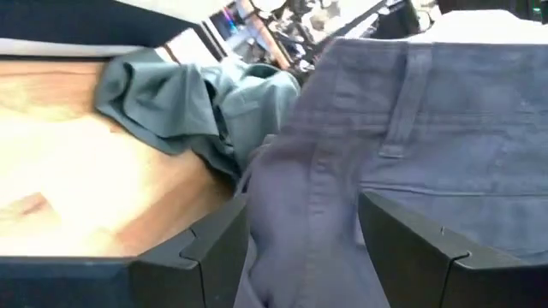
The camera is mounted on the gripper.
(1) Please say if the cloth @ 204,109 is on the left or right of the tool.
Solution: Left, no doubt.
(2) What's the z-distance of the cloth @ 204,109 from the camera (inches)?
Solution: Depth: 13.1 inches.
